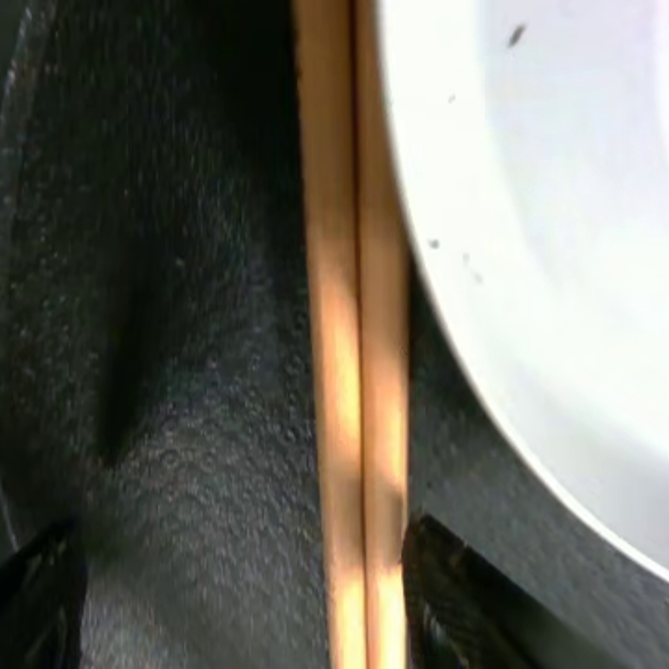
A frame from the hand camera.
Q1. Which side should I shove the plate seen at (619, 279) from, right or left, so it slides out of the frame across the closer side edge?
[A] left
[B] right
A1. [A]

Q2. Where would the plate seen at (619, 279) land, top or bottom, once the image is given a quarter-turn counterclockwise?
[A] top
[B] bottom
A2. [A]

